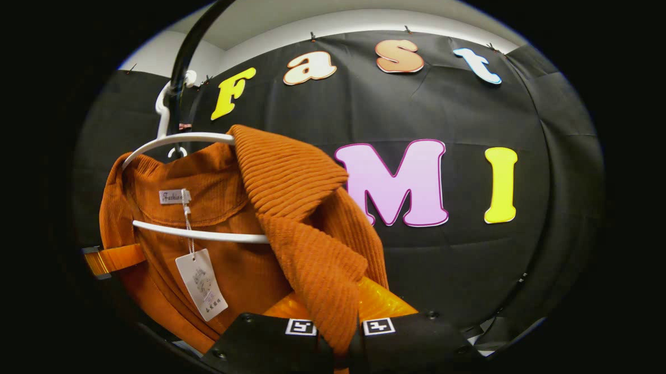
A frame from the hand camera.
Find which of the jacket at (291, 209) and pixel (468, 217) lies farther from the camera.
My answer is pixel (468, 217).
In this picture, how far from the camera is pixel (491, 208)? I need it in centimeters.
Estimated at 42.1 cm.
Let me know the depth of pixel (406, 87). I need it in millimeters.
511 mm.
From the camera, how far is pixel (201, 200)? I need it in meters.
I'd say 0.126 m.
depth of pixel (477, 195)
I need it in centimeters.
The camera is 43.9 cm from pixel (477, 195).
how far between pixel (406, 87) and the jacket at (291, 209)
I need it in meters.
About 0.658 m, straight-line.
